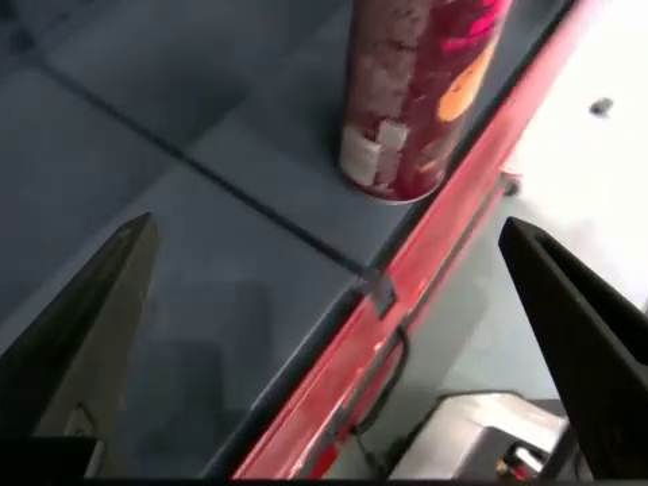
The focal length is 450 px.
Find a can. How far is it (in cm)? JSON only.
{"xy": [424, 41], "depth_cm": 17.8}
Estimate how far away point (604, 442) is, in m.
0.09
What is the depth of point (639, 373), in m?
0.08
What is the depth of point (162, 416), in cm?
20.9
